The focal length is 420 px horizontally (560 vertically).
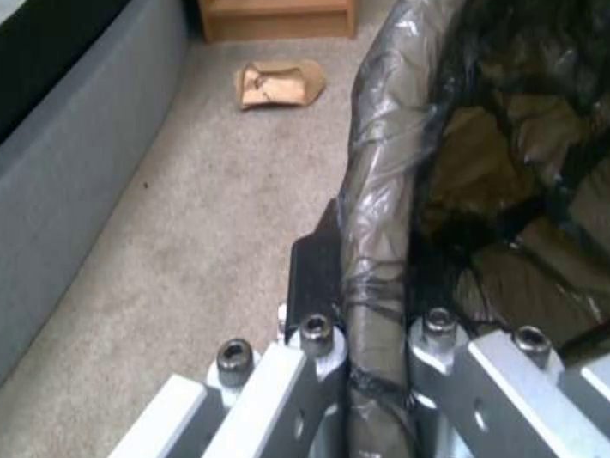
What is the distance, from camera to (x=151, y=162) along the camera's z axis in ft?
2.90

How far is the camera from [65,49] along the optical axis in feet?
2.30

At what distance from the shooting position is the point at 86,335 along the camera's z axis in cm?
64.2

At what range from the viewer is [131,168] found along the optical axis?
85.1cm

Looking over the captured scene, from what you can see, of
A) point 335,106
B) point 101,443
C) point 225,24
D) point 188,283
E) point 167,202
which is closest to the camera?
point 101,443

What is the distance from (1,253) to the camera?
0.59 m

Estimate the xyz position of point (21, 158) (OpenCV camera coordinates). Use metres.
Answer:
(-0.396, -0.074, 0.606)

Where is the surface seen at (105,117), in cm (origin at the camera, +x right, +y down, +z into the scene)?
(-35.4, -14.9, 76.6)

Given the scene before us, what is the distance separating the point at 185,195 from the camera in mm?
809

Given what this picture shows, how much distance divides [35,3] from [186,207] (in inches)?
12.76

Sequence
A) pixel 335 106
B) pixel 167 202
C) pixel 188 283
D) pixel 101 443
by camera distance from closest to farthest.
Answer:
pixel 101 443 < pixel 188 283 < pixel 167 202 < pixel 335 106

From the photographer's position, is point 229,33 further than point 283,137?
Yes

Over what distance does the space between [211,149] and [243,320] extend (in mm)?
359

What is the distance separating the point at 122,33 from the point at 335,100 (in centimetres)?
44.1

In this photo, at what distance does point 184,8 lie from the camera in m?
1.08

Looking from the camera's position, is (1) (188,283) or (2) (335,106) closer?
(1) (188,283)

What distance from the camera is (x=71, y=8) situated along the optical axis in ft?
2.29

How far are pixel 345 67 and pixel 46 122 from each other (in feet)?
2.10

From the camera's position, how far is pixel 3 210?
0.58 metres

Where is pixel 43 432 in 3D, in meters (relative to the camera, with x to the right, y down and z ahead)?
(-0.333, 0.194, 0.559)

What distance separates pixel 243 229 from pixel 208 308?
13.4cm

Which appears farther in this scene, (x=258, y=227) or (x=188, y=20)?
(x=188, y=20)

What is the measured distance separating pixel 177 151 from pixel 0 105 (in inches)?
13.42
